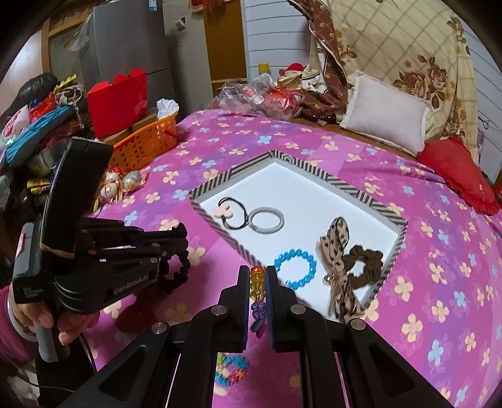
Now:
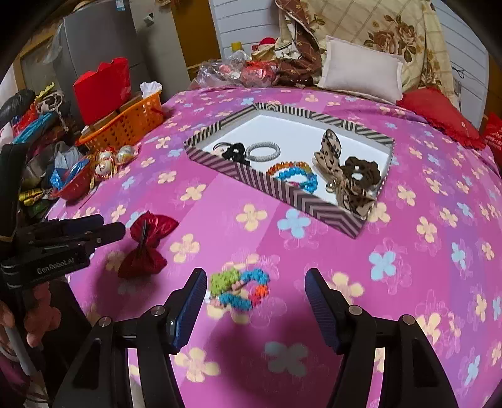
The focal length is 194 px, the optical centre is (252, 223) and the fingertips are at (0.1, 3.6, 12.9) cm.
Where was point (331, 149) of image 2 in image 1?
[338, 239]
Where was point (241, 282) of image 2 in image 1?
[223, 365]
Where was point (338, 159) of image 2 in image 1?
[342, 251]
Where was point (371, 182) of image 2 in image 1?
[370, 280]
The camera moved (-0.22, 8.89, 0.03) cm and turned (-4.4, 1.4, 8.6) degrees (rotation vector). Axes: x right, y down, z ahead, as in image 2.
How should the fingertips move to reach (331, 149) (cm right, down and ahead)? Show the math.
Same point in image 1: (338, 239)
Lens distortion: too large to triangulate
Estimated depth ≈ 24.0 cm
Right of the camera ≈ 11.0 cm
Down from the camera ≈ -10.2 cm
Offset = (right, down, depth) - fingertips = (11.0, -10.2, 24.0) - (0.1, 3.6, 12.9) = (10.9, -13.8, 11.1) cm
Would closing now pinch that exact spot? no
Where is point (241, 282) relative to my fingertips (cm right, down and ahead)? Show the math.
Same point in image 1: (223, 365)
Lens distortion: too large to triangulate
Estimated depth ≈ 18.1 cm
Right of the camera ≈ -1.1 cm
Down from the camera ≈ 5.8 cm
Offset = (right, down, depth) - fingertips = (-1.1, 5.8, 18.1) - (0.1, 3.6, 12.9) = (-1.2, 2.2, 5.2) cm
Would closing now pinch that exact spot? no
